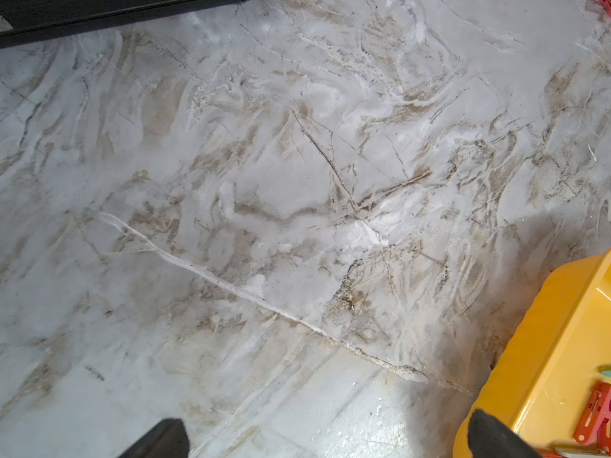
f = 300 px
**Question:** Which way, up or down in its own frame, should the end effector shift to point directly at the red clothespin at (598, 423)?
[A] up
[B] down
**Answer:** [B]

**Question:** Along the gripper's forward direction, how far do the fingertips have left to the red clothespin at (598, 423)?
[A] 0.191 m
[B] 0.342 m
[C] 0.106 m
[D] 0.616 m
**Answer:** [C]

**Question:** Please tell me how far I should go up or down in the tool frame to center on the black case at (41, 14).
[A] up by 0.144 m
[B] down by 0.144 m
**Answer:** [A]

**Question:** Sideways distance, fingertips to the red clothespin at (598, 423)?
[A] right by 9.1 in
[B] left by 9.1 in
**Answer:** [A]

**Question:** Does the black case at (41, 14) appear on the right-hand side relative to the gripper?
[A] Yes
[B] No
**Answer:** [B]

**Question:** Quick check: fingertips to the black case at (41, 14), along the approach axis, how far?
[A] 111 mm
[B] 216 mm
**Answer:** [B]

